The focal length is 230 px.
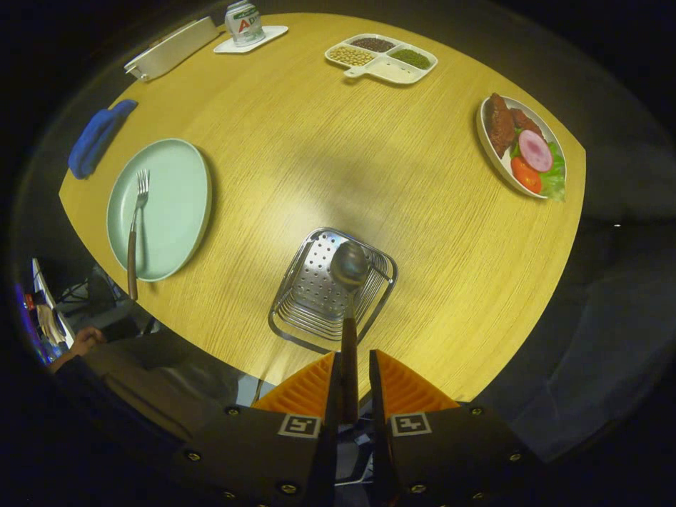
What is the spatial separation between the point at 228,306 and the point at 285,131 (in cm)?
26.6

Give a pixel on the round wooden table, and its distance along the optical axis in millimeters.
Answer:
(338,154), 261 millimeters

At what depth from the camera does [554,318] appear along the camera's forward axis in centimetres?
27.4

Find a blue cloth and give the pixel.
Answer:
(97, 136)

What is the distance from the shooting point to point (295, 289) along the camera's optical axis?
0.876 feet

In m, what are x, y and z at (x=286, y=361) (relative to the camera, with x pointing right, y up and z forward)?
(-0.072, -0.163, 0.276)

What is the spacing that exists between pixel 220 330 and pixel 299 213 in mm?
208

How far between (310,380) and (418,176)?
0.27 m

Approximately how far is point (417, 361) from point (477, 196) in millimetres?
268

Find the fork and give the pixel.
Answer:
(133, 255)

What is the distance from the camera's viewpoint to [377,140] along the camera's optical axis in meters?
0.26

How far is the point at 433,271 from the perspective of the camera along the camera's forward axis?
0.27 m

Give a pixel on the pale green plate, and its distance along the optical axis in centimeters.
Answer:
[178,204], 25.2 centimeters

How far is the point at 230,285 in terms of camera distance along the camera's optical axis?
0.892ft

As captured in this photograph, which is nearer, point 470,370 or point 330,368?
point 330,368

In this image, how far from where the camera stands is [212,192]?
0.866 ft

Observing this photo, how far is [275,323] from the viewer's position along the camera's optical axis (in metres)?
0.27

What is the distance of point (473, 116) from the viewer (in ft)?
0.83

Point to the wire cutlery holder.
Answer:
[306,308]

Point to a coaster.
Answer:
(268, 37)

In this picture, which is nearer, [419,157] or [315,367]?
[315,367]

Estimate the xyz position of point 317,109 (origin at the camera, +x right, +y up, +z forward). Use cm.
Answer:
(-3.3, 22.0, 25.6)

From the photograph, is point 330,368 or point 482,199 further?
point 482,199
